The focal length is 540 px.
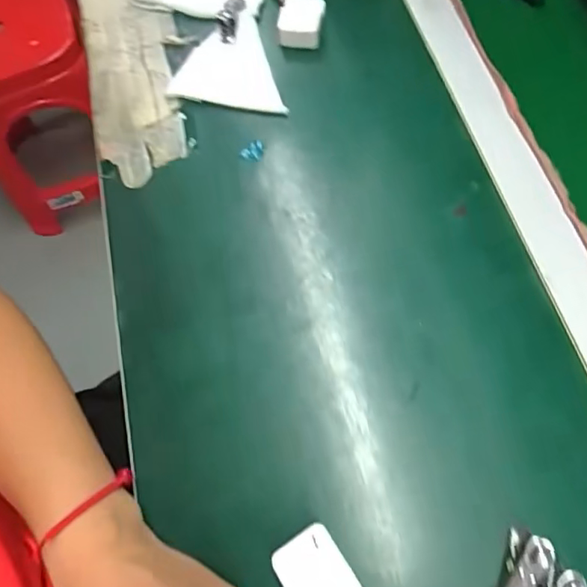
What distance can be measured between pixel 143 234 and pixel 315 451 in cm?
20.3

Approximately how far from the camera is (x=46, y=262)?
131.7 centimetres

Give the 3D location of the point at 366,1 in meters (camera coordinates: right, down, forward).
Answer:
(0.066, -0.264, 0.472)

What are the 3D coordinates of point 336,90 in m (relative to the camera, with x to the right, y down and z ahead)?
(0.037, -0.174, 0.452)

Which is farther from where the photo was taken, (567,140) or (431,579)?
(567,140)

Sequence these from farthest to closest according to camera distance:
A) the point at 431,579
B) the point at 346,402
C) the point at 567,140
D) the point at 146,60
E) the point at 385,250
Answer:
the point at 567,140, the point at 146,60, the point at 385,250, the point at 346,402, the point at 431,579

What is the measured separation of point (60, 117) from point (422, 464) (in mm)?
1274

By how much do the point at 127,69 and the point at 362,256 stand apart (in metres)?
0.28

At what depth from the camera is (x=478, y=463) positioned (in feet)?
1.12

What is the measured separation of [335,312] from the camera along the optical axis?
0.39m

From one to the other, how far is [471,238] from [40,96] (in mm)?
862

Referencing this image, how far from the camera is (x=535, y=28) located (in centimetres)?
64.6

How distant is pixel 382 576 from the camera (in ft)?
1.06

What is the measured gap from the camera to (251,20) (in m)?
0.48

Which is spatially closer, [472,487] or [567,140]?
[472,487]

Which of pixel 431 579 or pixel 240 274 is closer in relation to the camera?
pixel 431 579

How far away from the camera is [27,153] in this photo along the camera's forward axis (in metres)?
1.35

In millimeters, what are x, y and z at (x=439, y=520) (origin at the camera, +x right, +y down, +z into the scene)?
(87, 134, 334)

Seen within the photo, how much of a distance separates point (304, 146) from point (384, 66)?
0.10 m

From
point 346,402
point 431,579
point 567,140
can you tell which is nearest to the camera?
point 431,579

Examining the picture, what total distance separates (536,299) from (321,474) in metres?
0.18

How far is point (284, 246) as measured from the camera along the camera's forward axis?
1.326ft

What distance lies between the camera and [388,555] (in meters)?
0.33
